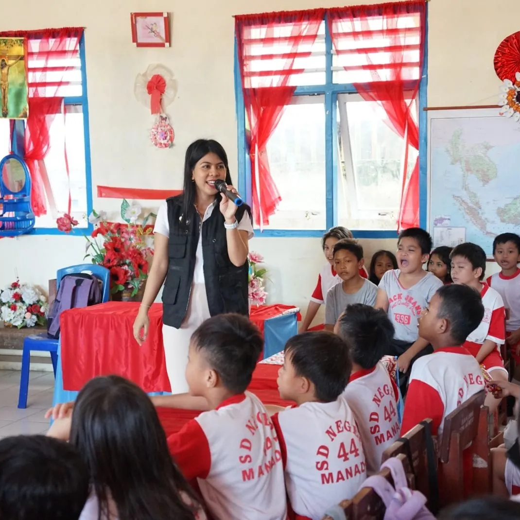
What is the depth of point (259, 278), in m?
4.82
